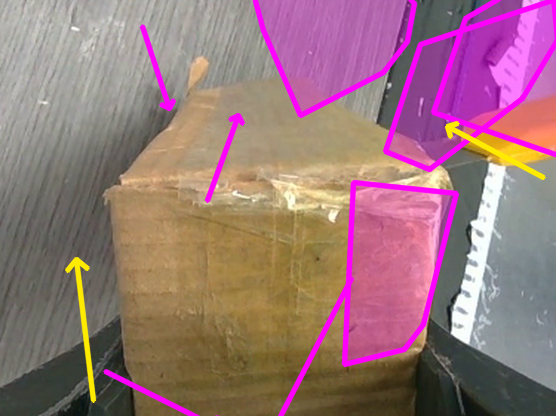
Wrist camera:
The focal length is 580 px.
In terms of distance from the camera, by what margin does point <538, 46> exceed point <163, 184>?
35.8 centimeters

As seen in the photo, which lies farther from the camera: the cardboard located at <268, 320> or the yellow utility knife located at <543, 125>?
the yellow utility knife

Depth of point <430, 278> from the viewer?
9.7 centimeters

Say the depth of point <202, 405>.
9.7 centimeters

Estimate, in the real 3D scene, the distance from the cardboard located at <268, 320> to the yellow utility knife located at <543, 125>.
7.9 centimeters

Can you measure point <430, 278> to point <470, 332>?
32.3 centimeters

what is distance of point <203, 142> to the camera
11.5 centimeters

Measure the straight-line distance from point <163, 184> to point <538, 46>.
43.7 centimeters

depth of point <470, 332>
39.3 centimeters

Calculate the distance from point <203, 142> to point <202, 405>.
4.9 centimeters

